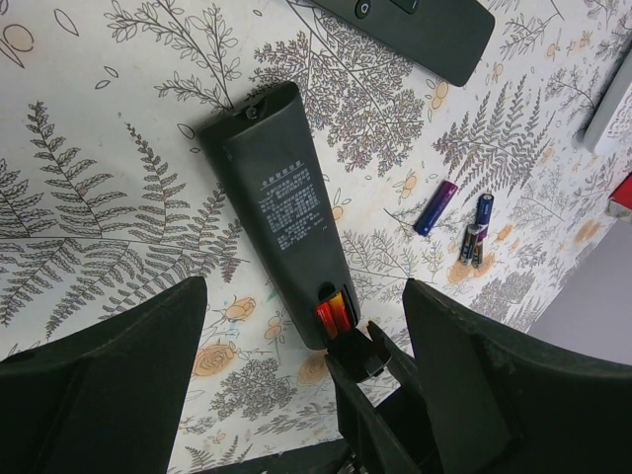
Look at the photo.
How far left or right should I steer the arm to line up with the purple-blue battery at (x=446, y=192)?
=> 9.9 centimetres right.
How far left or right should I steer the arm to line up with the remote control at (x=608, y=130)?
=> 27.0 centimetres right.
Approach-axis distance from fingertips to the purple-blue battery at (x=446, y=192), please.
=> 12.0 centimetres.
